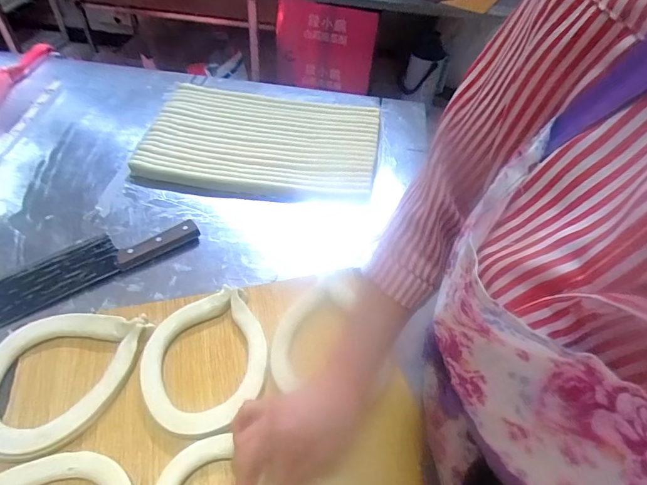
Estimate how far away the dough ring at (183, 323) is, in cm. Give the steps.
Edge pixels: (204, 297), (204, 436)
True span ≈ 16.0 cm
Apparent span = 436 - 297 = 139 px
Focal length ≈ 410 px
Depth = focal length × true span / apparent span = 410 × 16.0 / 139 = 47.2 cm
